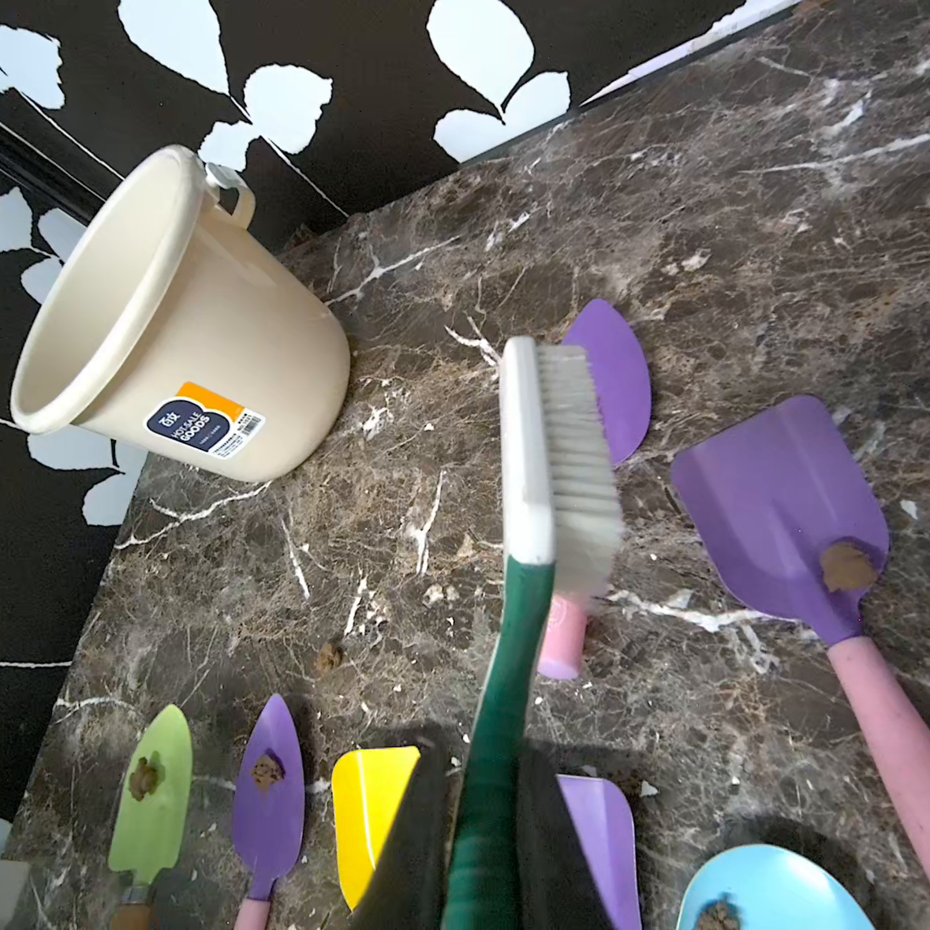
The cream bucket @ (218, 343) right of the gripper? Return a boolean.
false
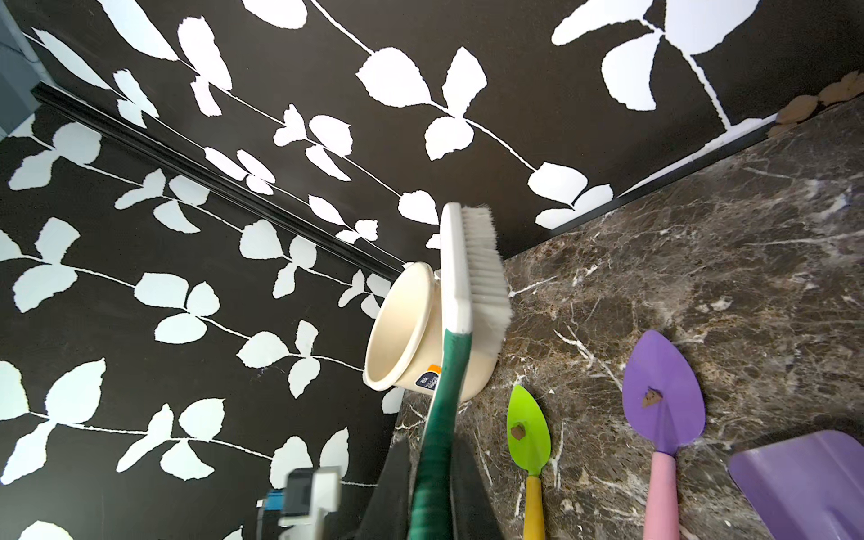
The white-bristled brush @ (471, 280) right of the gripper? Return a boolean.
true
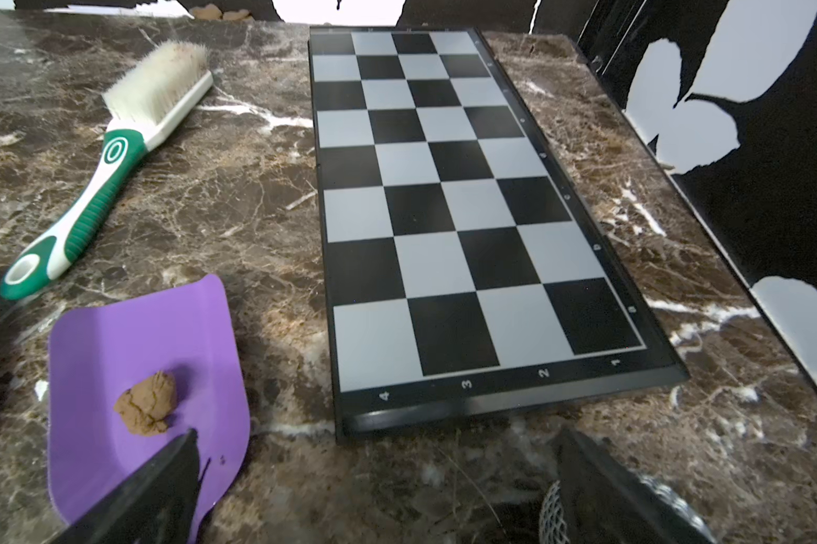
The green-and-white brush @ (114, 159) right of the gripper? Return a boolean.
false
